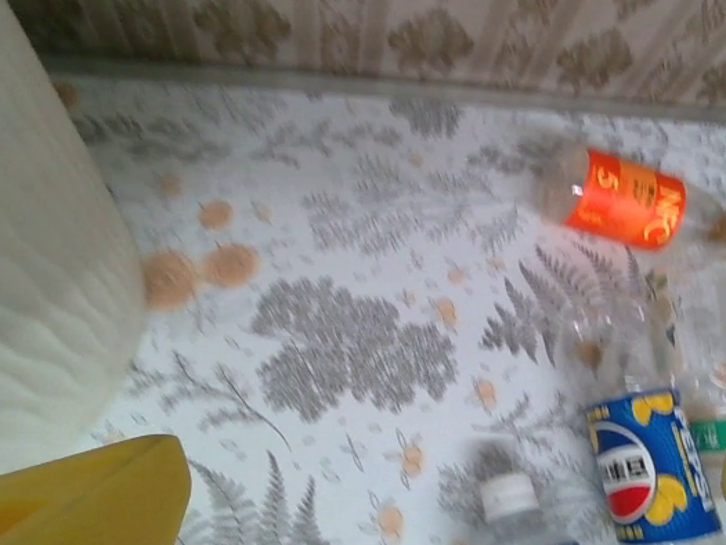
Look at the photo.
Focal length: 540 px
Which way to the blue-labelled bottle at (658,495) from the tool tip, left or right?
right
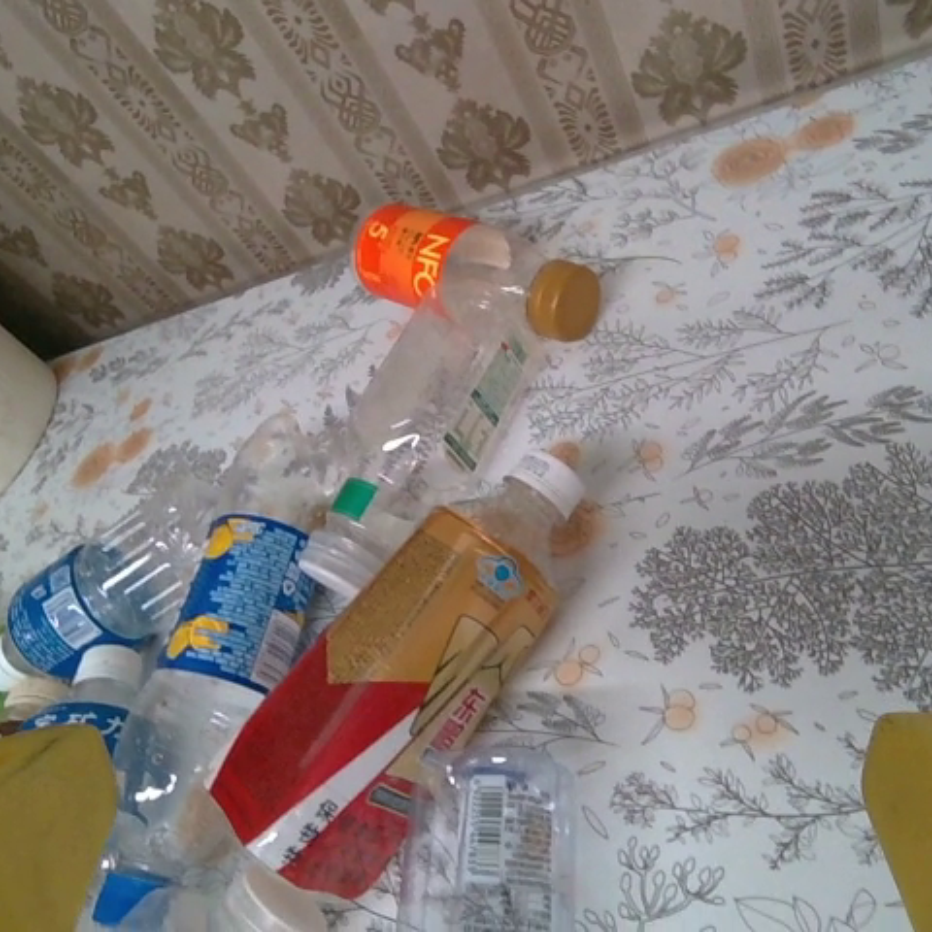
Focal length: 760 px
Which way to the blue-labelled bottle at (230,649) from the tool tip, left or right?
left
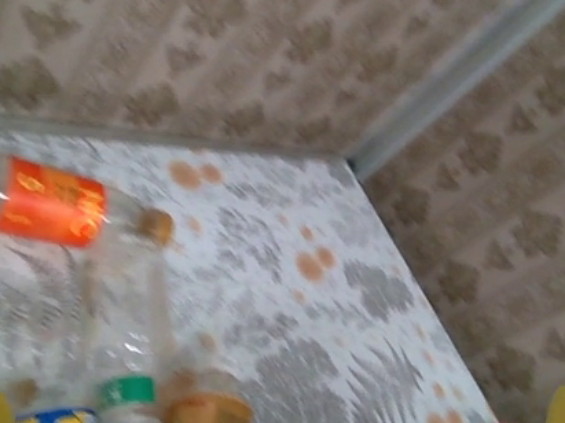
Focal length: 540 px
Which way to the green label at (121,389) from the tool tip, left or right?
left
